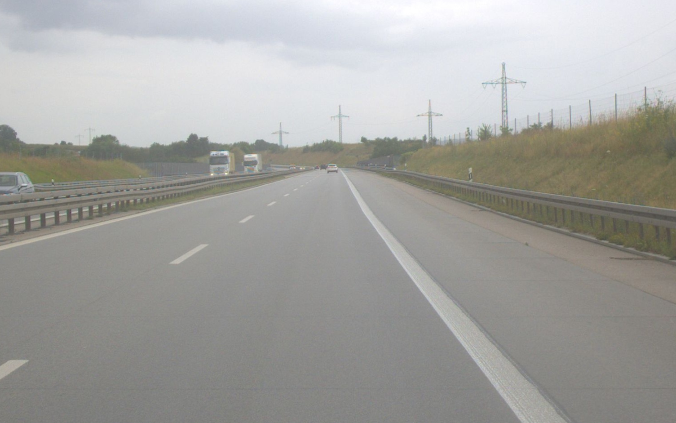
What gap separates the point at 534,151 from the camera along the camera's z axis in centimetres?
7154

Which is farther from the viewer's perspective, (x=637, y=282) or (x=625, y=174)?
(x=625, y=174)

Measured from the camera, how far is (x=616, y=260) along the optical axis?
24703mm

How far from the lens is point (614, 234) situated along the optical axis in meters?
30.3

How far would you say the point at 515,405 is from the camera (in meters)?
9.74

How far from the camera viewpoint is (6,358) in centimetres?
1208

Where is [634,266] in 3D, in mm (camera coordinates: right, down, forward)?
(4504, 830, 23355)

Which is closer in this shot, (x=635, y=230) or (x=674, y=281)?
(x=674, y=281)

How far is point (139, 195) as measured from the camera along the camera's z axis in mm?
53518

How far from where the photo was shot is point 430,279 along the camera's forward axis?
20.5 m

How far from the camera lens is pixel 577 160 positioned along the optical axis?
5602 cm

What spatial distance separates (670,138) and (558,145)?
22542mm

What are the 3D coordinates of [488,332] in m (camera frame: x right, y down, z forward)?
(1.38, 1.10, 14.14)

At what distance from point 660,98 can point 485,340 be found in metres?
33.7

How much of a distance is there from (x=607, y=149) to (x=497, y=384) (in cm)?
4158

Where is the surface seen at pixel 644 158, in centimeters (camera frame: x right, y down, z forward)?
(866, -147, 4345)

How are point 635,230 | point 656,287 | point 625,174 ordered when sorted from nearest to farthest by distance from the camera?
point 656,287
point 635,230
point 625,174

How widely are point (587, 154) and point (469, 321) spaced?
41.0 m

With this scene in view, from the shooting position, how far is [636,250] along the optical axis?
27.7 meters

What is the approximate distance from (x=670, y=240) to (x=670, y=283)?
5.73 metres

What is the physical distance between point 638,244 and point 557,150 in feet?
121

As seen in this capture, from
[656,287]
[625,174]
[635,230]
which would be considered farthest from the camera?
[625,174]

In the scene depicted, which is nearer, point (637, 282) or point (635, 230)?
point (637, 282)
